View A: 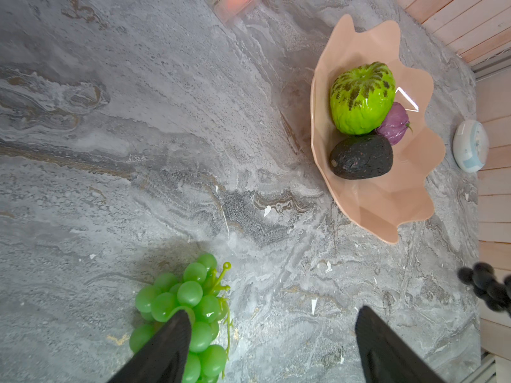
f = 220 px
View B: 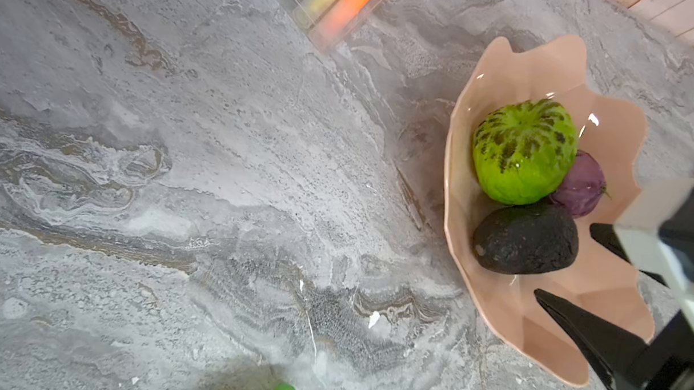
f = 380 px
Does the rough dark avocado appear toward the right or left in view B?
Right.

